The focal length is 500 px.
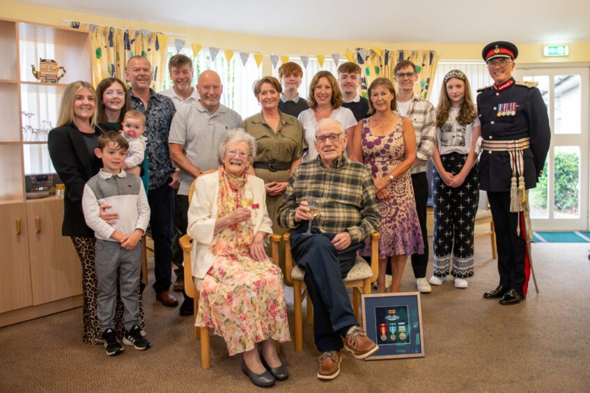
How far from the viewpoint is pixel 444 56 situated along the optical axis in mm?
6621

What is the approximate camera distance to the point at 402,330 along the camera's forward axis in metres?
2.77

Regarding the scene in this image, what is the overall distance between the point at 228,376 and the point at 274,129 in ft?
5.09

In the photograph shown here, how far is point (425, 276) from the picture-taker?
4.16m

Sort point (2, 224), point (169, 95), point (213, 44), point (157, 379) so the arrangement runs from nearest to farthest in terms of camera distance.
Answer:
point (157, 379), point (2, 224), point (169, 95), point (213, 44)

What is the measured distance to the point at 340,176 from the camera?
2.88 metres

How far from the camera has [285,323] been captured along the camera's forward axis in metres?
2.59

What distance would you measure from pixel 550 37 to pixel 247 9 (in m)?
3.89

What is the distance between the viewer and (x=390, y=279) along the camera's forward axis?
399 cm

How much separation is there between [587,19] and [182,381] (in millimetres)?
5754

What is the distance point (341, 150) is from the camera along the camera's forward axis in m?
2.89

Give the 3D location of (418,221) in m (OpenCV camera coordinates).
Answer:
(0.88, 0.17, 3.53)

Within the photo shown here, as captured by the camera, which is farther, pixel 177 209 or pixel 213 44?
pixel 213 44

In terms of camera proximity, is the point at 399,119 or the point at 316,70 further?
the point at 316,70

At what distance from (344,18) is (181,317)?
373cm

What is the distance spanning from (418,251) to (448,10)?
3123 millimetres

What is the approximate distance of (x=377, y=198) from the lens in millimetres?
3354

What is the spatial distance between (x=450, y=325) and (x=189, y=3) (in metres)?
3.77

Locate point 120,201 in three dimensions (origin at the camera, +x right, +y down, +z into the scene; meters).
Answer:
(-0.97, 0.03, 2.79)

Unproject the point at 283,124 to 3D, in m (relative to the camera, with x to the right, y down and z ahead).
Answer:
(-0.07, -0.48, 3.29)

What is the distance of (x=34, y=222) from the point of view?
3369mm

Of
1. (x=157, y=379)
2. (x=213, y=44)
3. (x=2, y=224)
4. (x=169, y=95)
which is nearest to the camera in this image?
(x=157, y=379)

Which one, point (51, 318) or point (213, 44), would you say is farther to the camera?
point (213, 44)
